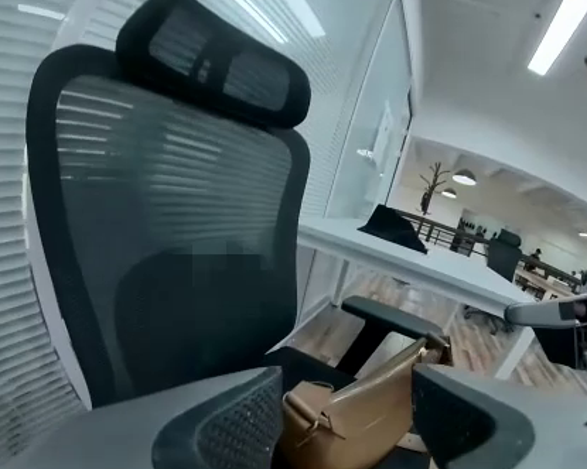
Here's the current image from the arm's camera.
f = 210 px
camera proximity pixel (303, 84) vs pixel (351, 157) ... Pixel (303, 84)
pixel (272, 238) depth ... 0.496 meters
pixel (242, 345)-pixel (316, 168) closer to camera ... Pixel (242, 345)
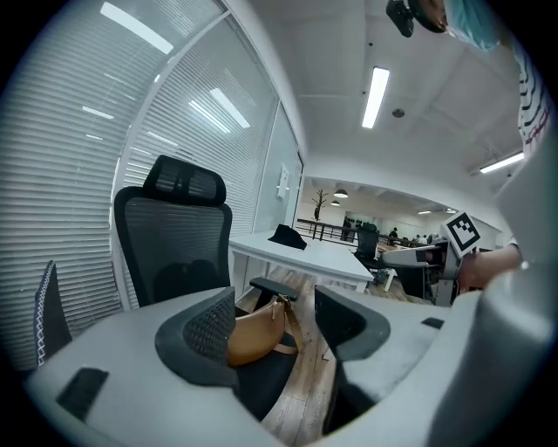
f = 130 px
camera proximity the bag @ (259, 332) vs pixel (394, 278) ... The bag @ (259, 332)
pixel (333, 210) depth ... 4.415 meters
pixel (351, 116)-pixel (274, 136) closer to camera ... Pixel (274, 136)
